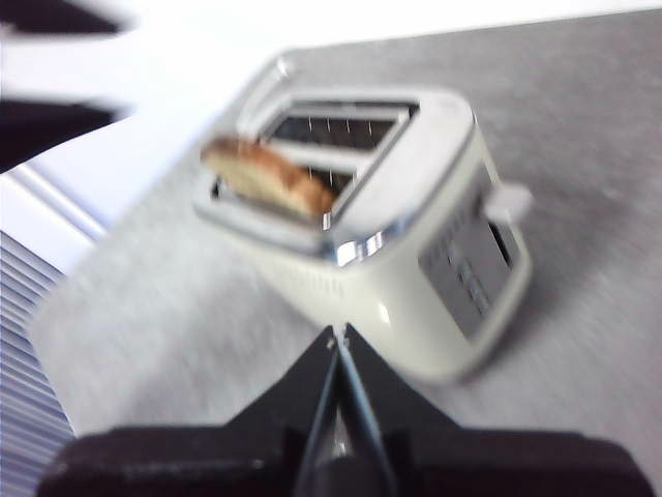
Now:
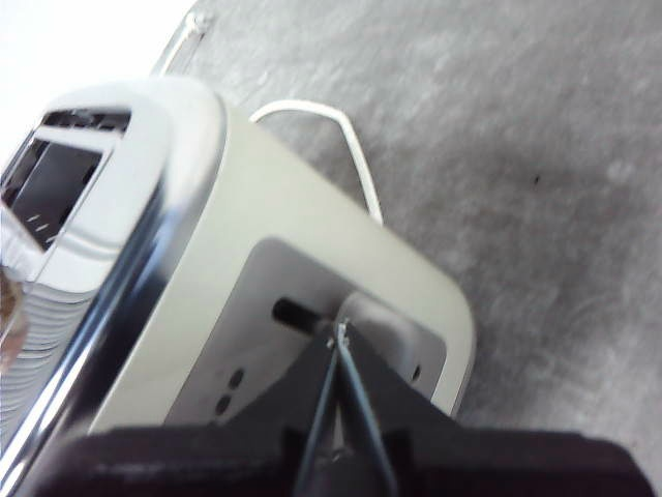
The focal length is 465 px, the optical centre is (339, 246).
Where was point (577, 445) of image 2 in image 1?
on the gripper
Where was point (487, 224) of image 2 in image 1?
[533, 216]
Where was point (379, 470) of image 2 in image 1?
on the gripper
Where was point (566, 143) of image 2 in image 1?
[582, 177]
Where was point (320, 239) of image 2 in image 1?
[493, 175]
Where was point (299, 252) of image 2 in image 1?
[490, 175]
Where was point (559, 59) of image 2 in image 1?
[579, 134]
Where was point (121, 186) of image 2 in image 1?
[429, 133]
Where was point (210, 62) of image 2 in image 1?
hidden
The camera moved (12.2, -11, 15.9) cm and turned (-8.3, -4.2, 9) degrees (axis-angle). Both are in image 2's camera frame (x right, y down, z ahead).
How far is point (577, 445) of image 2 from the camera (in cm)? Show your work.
Same point in image 1: it moves with the camera, so can't triangulate
Depth ≈ 5.6 cm
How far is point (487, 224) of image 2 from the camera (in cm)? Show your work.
Same point in image 1: (533, 216)
Lens distortion: small
Without the rotation = (533, 216) rotated by (8.3, 4.2, -9) degrees = (567, 110)
Parallax in y = 110 - 224 = -114 px
Pixels from centre = 110 - 246 = -136 px
Depth = (focal length · move down - pixels from centre · move ahead) / parallax = (465 · (-11) - (-136) · 15.9) / (-114) = (-5115 - (-2162.4)) / (-114) = -2952.6 / (-114) = 25.9 cm
